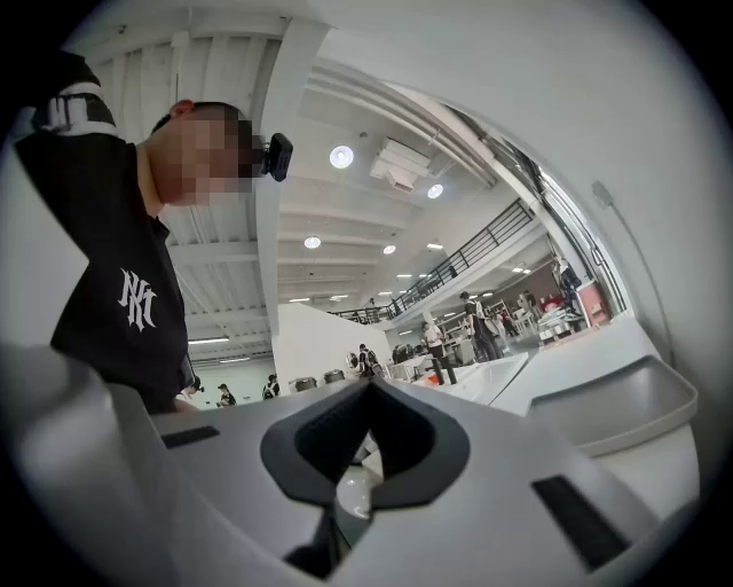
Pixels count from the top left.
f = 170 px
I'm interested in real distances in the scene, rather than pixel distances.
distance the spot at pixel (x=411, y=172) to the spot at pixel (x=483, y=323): 4.22m
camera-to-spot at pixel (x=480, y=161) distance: 3.51m
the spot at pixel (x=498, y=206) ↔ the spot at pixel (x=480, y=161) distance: 1.46m
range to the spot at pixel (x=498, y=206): 4.14m
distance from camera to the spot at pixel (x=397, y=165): 3.70m
